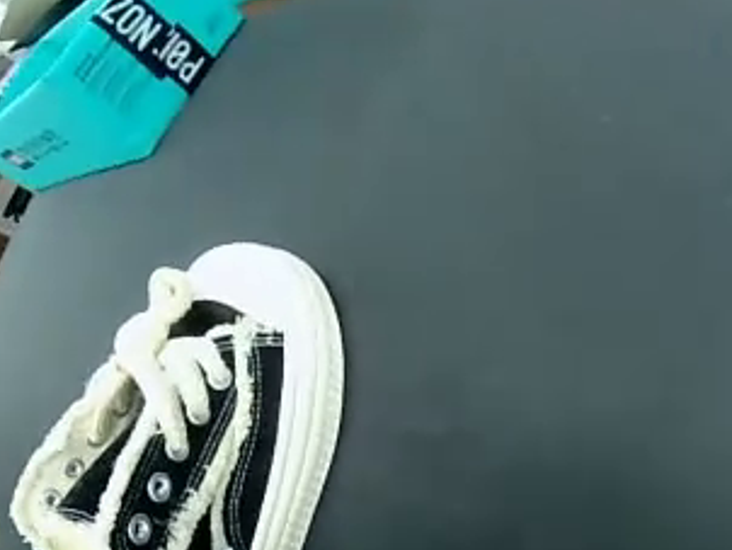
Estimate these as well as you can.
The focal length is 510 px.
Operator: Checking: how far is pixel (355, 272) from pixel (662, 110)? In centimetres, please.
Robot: It comes to 20.4 cm.
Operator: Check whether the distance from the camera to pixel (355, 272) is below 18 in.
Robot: yes
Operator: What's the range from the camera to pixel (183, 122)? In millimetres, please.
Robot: Pixel (183, 122) sits about 485 mm away.
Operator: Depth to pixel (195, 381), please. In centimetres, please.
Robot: Roughly 19.0 cm from the viewpoint.
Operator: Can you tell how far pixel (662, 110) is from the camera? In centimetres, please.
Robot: It's about 24.9 cm away.
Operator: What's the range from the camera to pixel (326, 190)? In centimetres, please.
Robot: 32.6 cm or so.
